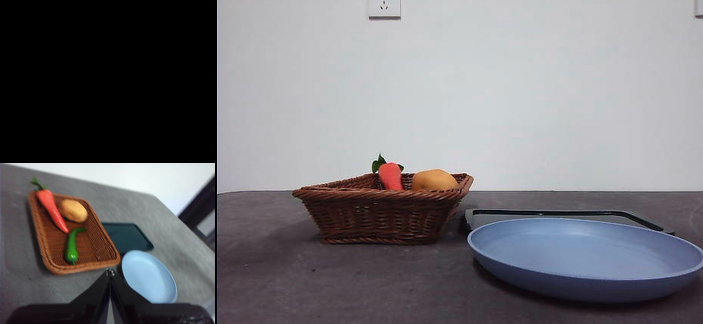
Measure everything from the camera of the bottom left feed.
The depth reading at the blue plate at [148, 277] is 0.50 m.
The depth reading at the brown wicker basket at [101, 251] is 0.44 m.
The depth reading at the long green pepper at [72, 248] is 0.38 m.
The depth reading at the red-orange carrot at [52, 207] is 0.43 m.
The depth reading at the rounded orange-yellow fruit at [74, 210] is 0.47 m.
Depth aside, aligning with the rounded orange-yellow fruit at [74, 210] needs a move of 0.11 m left and 0.00 m up.
